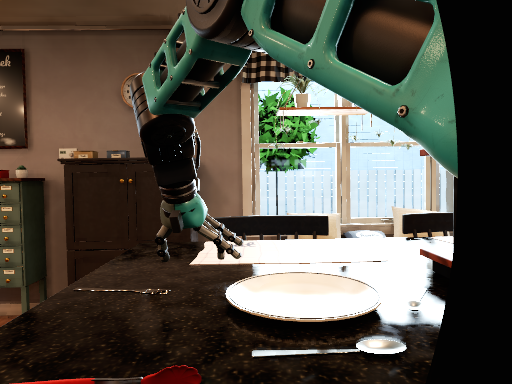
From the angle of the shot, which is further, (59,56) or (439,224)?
(59,56)

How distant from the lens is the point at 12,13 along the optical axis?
2.839m

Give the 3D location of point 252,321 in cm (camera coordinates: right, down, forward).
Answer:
(-0.5, 19.1, 54.6)

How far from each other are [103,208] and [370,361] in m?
2.643

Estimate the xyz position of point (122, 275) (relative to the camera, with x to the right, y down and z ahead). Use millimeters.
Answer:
(-297, 186, 824)

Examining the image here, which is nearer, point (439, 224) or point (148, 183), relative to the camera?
point (439, 224)

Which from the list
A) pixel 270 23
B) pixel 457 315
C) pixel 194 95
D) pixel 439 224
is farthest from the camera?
pixel 439 224

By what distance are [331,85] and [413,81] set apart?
0.175ft

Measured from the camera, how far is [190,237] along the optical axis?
2.761 m

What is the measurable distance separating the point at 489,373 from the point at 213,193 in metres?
3.171

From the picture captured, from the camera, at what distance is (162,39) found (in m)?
3.112

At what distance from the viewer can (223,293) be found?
682mm

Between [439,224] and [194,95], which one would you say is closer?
[194,95]

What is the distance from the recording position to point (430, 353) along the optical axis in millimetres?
439

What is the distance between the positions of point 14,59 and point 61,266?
176.6cm

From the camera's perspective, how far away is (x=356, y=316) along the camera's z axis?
0.518 metres

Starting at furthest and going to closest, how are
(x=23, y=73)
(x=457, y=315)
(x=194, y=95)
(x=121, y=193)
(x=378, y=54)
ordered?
(x=23, y=73), (x=121, y=193), (x=194, y=95), (x=378, y=54), (x=457, y=315)

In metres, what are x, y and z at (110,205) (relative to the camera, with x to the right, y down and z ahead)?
(-1.077, 0.100, 2.746)

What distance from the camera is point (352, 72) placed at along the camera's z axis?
7.92 inches

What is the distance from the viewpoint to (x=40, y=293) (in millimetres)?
3098

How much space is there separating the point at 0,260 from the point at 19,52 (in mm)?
1693

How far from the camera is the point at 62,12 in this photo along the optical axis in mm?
2835

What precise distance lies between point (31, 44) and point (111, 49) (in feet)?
2.163
